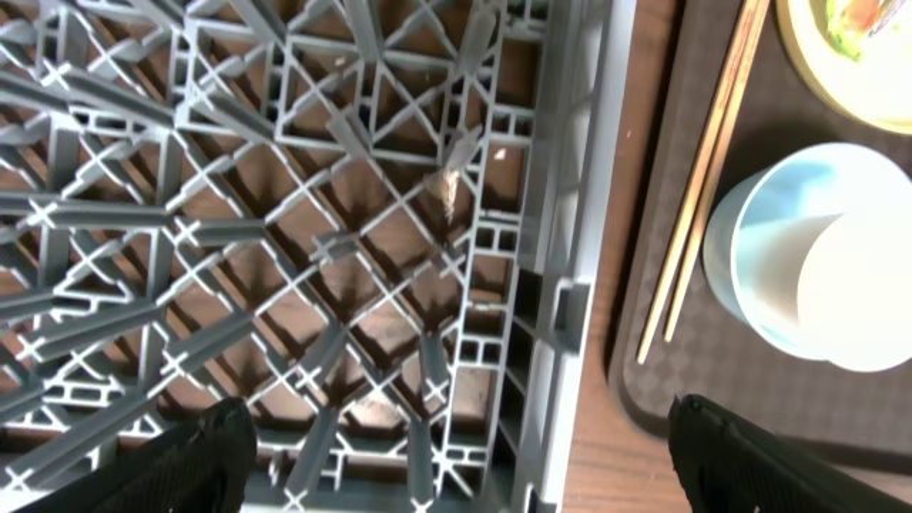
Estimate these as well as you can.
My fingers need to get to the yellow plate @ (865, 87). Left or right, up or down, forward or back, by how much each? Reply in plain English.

0.262 meters to the right, 0.041 meters up and 0.243 meters forward, relative to the hand.

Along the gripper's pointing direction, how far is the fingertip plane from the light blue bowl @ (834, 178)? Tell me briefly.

About 0.202 meters.

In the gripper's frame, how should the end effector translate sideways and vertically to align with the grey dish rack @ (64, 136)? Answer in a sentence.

In gripper coordinates, pointing the fingers straight at the grey dish rack @ (64, 136) calls for a shift of 0.217 meters to the left and 0.021 meters up.

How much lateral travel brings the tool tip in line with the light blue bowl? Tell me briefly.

Approximately 0.229 meters to the right.

